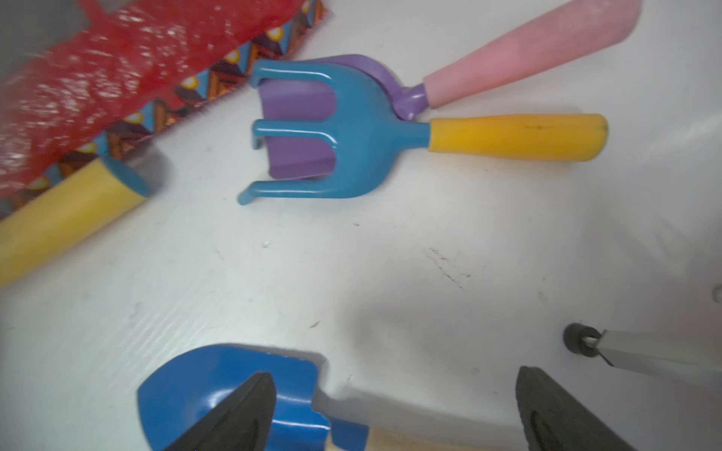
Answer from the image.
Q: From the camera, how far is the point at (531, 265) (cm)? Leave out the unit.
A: 15.4
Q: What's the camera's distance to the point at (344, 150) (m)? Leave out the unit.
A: 0.139
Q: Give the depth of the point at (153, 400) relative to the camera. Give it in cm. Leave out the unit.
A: 13.3
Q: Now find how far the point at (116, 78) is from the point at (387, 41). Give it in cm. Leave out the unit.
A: 16.2
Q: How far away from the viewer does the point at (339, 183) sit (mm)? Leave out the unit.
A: 141
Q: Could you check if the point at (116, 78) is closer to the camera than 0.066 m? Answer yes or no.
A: no
